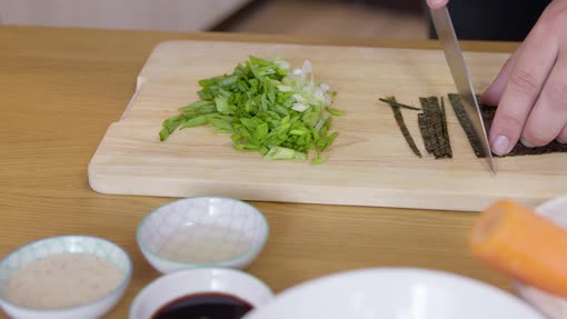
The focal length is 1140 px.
Query: Need to know how long the white ceramic bowl at (202,233) is before moving on.
Result: approx. 8.6 cm
Query: Which one's further back, the white ceramic bowl at (202,233) or the stainless steel blade at (461,77)?
Result: the stainless steel blade
Query: How far is the nori seaweed strip at (487,123) from me, looking through this camera?
Result: approx. 89.5 cm
